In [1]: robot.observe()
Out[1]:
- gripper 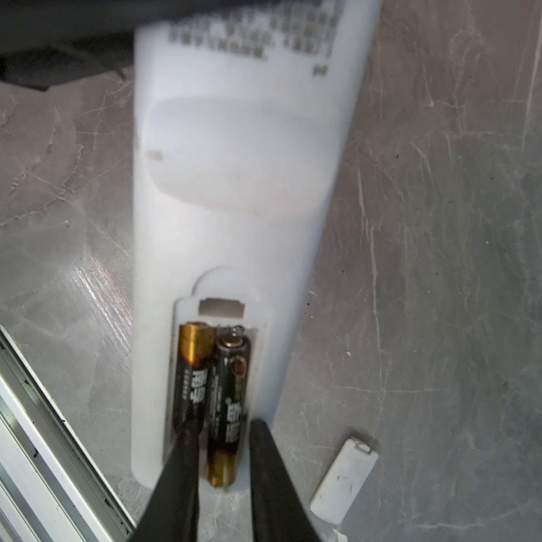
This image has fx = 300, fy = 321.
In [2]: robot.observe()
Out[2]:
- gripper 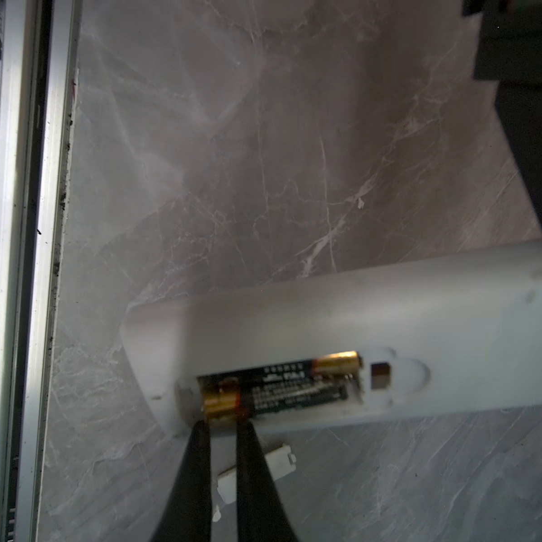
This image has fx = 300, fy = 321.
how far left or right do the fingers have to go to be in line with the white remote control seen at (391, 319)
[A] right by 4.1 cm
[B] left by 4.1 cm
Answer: [A]
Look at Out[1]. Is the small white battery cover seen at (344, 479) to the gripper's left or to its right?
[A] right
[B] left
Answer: [A]
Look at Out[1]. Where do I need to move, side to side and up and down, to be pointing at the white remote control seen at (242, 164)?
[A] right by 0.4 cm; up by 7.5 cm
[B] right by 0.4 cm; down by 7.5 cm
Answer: [A]
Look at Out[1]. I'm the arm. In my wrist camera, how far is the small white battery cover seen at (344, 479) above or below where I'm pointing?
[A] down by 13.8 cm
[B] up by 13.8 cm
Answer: [A]
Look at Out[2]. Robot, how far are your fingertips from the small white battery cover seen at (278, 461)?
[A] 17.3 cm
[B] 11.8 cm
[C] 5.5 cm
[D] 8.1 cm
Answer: [A]
